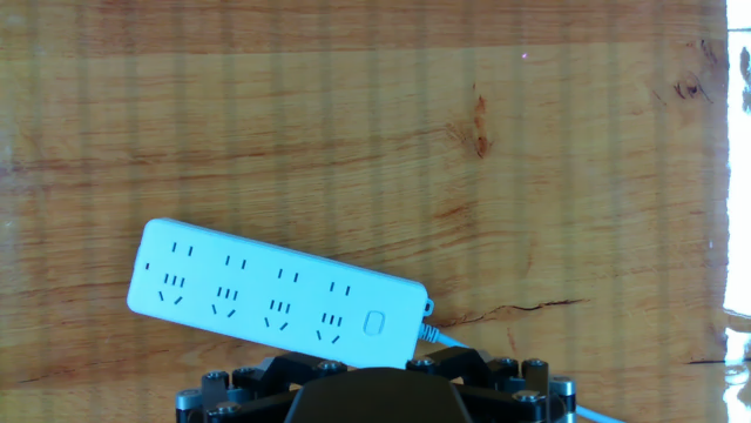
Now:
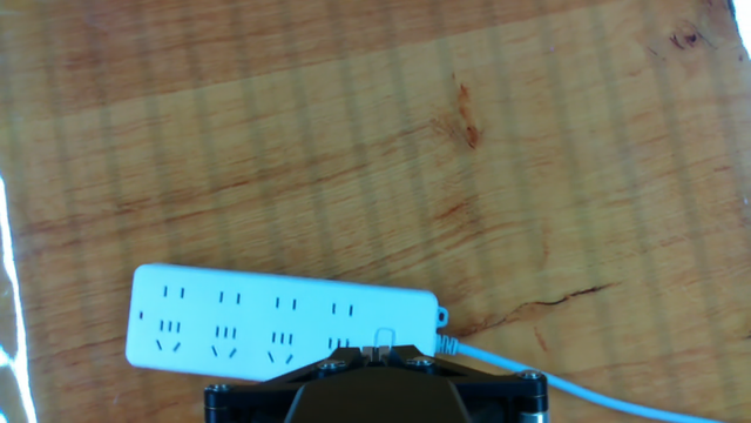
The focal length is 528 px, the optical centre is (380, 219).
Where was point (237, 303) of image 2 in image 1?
[242, 268]
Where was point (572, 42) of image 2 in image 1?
[587, 74]
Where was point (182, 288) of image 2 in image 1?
[191, 247]
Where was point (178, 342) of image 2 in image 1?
[180, 296]
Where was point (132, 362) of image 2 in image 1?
[131, 308]
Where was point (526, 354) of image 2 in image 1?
[497, 350]
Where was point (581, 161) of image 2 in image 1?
[575, 185]
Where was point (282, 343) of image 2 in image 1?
[279, 311]
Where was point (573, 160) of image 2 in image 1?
[568, 183]
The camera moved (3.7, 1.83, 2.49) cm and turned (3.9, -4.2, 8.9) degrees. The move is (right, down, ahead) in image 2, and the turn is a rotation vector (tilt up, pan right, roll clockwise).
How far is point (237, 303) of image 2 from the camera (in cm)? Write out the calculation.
Same point in image 1: (242, 268)
Lens distortion: small
With the camera's turn undone = (242, 268) rotated by (-3.9, 4.2, -8.9) degrees = (293, 321)
Disparity in x = 293 - 237 = 56 px
Pixels from centre = 293 - 380 = -87 px
Depth = (focal length × move right - pixels from centre × move ahead) / disparity = (528 × 3.7 - (-87) × 2.49) / 56 = (1953.6 - (-216.63)) / 56 = 2170.23 / 56 = 38.8 cm
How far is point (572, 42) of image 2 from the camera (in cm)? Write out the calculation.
Same point in image 1: (587, 74)
Lens distortion: small
With the camera's turn undone = (587, 74) rotated by (-3.9, 4.2, -8.9) degrees = (606, 75)
Disparity in x = 606 - 572 = 34 px
Pixels from centre = 606 - 380 = 226 px
Depth = (focal length × move right - pixels from centre × move ahead) / disparity = (528 × 3.7 - 226 × 2.49) / 34 = (1953.6 - 562.74) / 34 = 1390.86 / 34 = 40.9 cm
